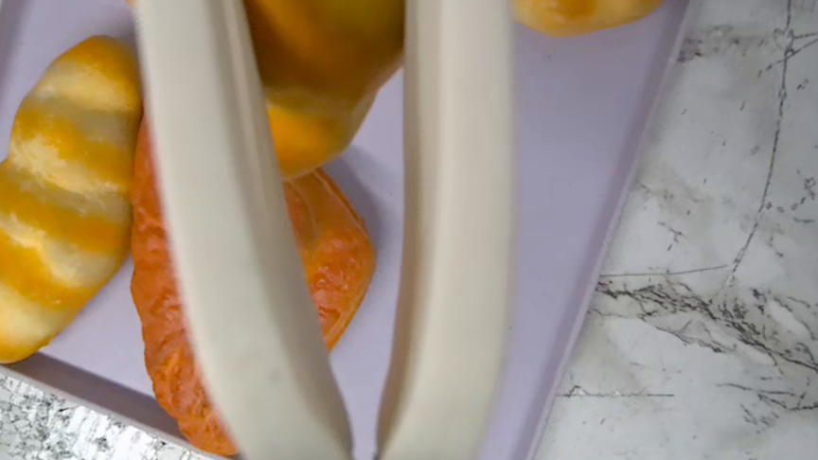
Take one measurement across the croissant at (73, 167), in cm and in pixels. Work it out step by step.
Real size ≈ 13.1 cm
Endpoints: (11, 361), (114, 40)
Size in pixels = sqrt((114 - 11)^2 + (361 - 40)^2) = 337 px
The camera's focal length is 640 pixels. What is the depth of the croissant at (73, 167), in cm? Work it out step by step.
Distance from the camera = focal length * real size / size in pixels = 640 * 13.1 / 337 = 24.9 cm
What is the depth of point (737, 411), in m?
0.265
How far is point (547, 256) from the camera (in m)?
0.265
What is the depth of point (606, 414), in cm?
26.9
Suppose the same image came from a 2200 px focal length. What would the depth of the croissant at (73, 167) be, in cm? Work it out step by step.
Distance from the camera = focal length * real size / size in pixels = 2200 * 13.1 / 337 = 85.5 cm
